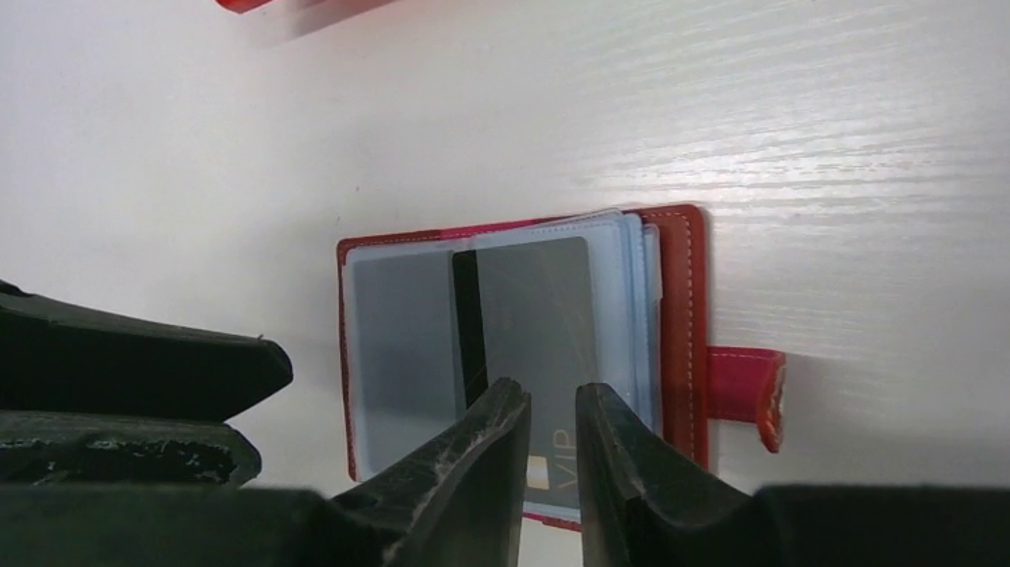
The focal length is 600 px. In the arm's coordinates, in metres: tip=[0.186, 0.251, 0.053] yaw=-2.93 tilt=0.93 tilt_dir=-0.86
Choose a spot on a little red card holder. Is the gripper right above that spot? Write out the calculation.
Little red card holder: pixel (721, 383)
Going straight down, the gripper lands at: (630, 370)
Error right in the image: about 0.030 m
Error up in the image: about -0.001 m
Image right, in the arm's axes = (cos(yaw), sin(yaw)) = (cos(-2.93), sin(-2.93)) = (-0.978, -0.210)
Image up, in the arm's axes = (-sin(yaw), cos(yaw)) = (0.210, -0.978)
Move = error right * image right + error up * image up = 0.030 * (-0.978, -0.210) + (-0.001) * (0.210, -0.978) = (-0.030, -0.005) m
Goal = tip + move = (0.186, 0.251) + (-0.030, -0.005) = (0.156, 0.246) m
Length of the move = sqrt((-0.030)^2 + (-0.005)^2) = 0.030 m
Lined up (within 0.02 m)? 0.030 >= 0.02, so no
